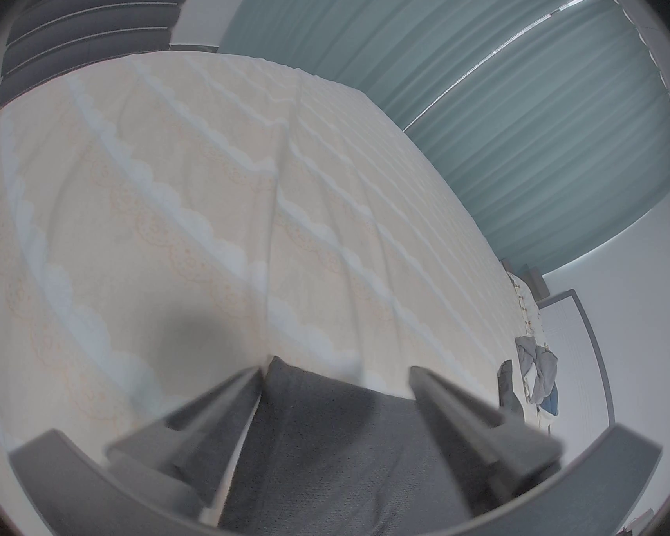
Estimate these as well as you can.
> Range to the surface at x=206, y=364?
(A) 45mm
(B) 77mm
(C) 26mm
(B) 77mm
> Find the depth of the surface at x=181, y=266.
(A) 48mm
(B) 89mm
(B) 89mm
> Compute the depth of the surface at x=432, y=217 in camera coordinates.
(A) 693mm
(B) 399mm
(B) 399mm
